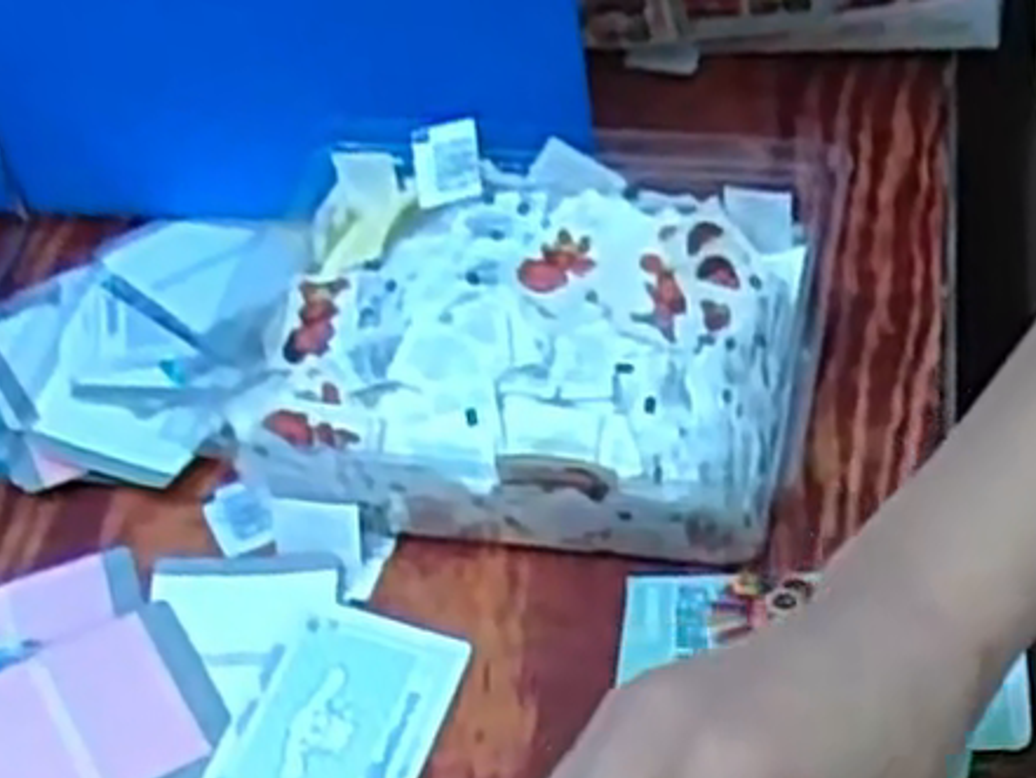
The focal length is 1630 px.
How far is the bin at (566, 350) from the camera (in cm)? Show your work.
Edges: (232, 408), (808, 408)
Actual size ≈ 21.0 cm
Size in the image = 808 − 232 = 576 px
Distance from the camera = focal length × actual size ÷ size in the image = 1630 × 21.0 ÷ 576 = 59.4 cm
